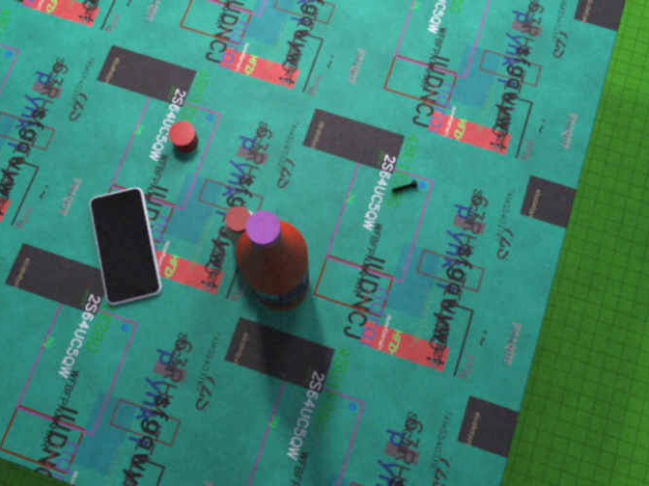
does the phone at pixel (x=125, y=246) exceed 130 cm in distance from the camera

No

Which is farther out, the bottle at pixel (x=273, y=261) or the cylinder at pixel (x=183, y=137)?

cylinder

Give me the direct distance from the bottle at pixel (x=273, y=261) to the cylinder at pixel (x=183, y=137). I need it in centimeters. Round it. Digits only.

32

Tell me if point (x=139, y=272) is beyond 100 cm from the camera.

No

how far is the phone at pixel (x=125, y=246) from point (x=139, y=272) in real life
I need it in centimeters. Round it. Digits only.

4

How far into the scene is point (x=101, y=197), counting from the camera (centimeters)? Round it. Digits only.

86

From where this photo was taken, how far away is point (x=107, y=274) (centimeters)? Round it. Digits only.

84

